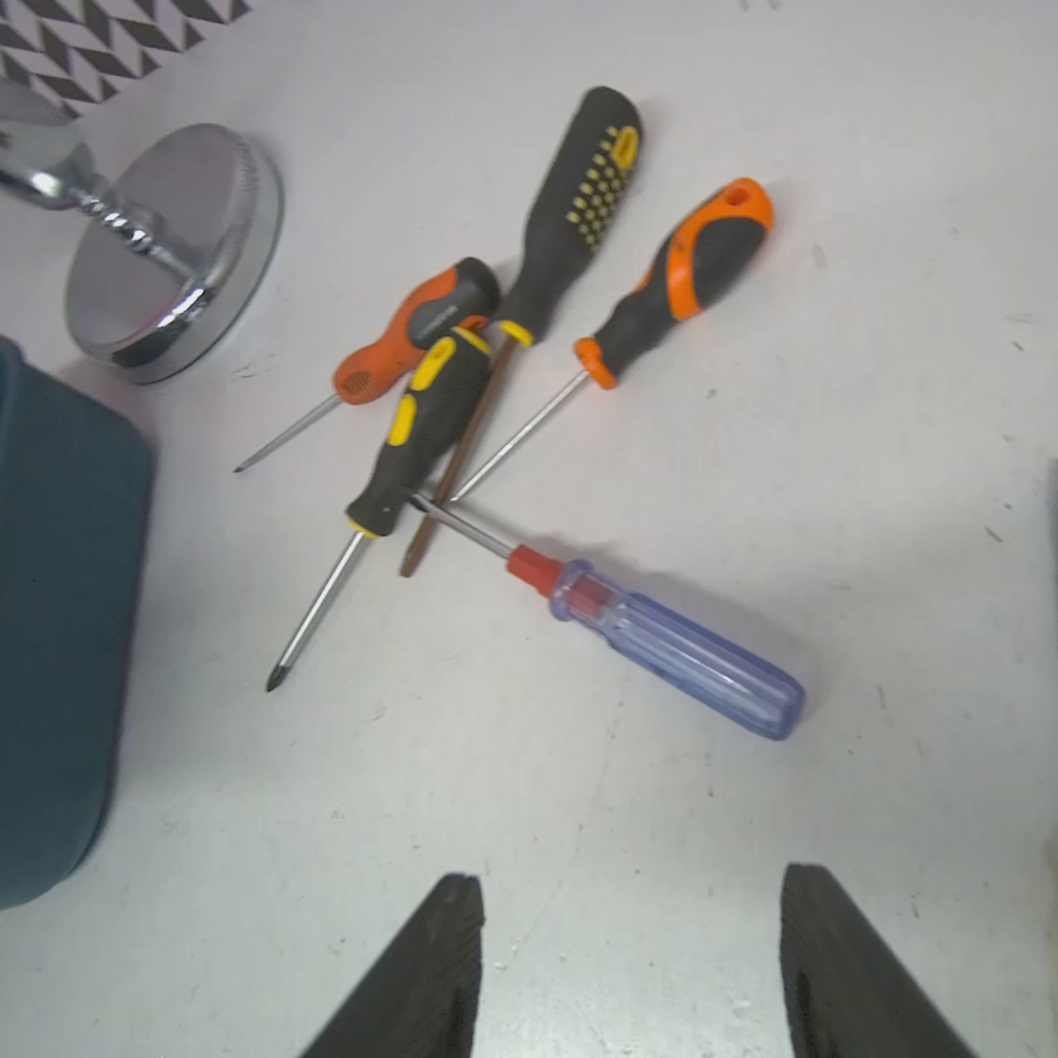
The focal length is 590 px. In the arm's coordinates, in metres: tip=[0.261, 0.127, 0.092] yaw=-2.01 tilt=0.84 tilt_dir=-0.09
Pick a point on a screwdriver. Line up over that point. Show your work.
Screwdriver: at (458, 295)
Going straight down, the gripper lands at: (697, 831)
Error right in the image ≈ -0.078 m
Error up in the image ≈ 0.175 m
Image right, in the arm's axes = (cos(yaw), sin(yaw)) = (cos(-2.01), sin(-2.01)) = (-0.425, -0.905)
Image up, in the arm's axes = (-sin(yaw), cos(yaw)) = (0.905, -0.425)
Move = error right × image right + error up × image up = -0.078 × (-0.425, -0.905) + 0.175 × (0.905, -0.425) = (0.192, -0.004) m
Target = tip + move = (0.261, 0.127) + (0.192, -0.004) = (0.453, 0.123) m
Length of the move = √(0.192² + (-0.004)²) = 0.192 m
Lined up to begin with (within 0.02 m)? 0.192 ≥ 0.02, so no
